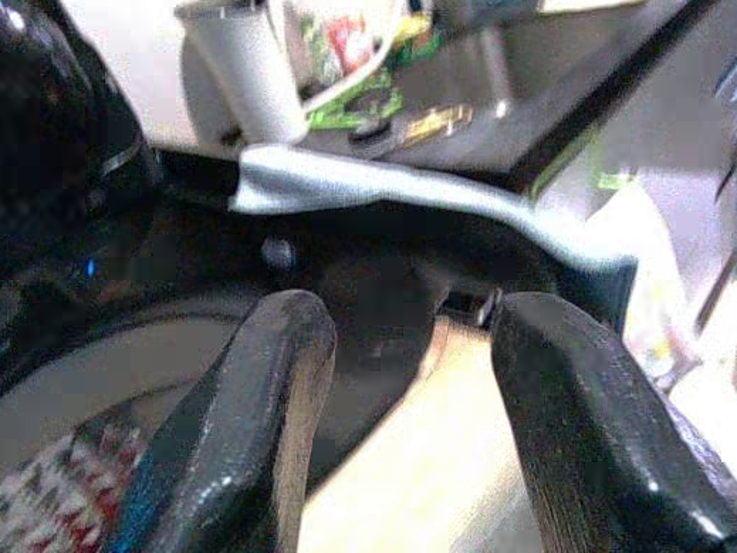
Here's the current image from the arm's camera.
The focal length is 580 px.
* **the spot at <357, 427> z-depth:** 12.3 in
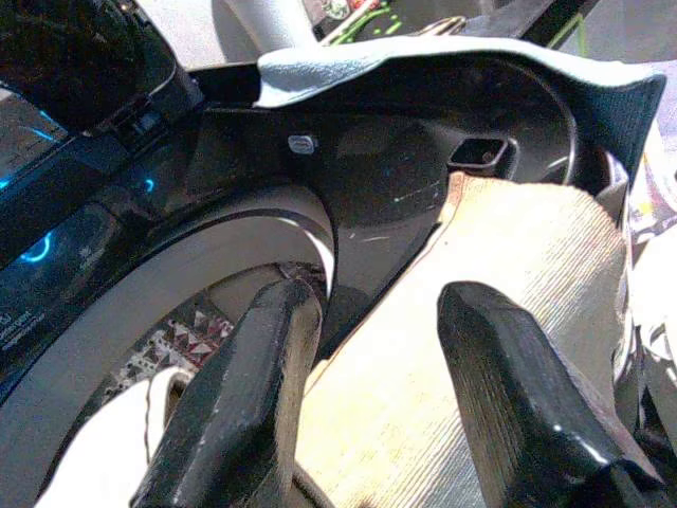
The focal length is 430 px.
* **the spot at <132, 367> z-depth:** 23.6 in
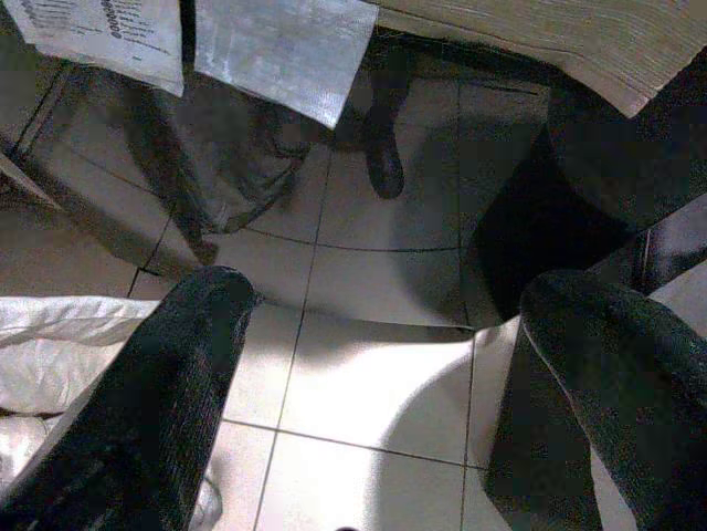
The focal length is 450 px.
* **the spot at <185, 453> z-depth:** 2.6 in
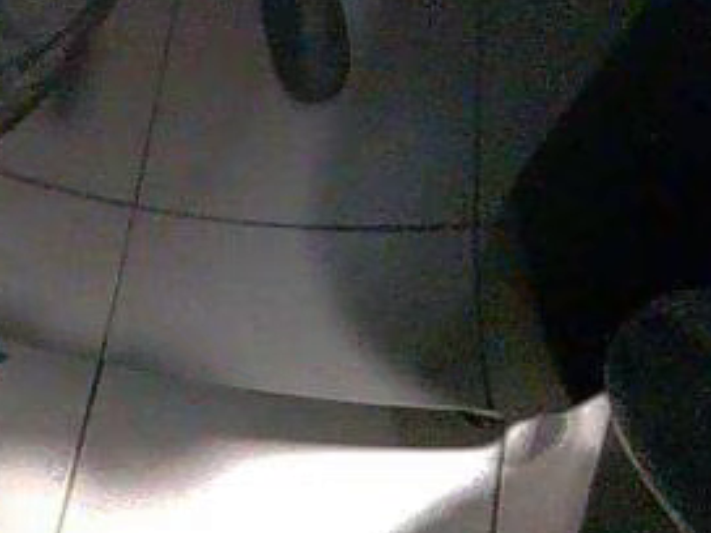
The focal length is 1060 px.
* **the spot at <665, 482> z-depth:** 4.0 in
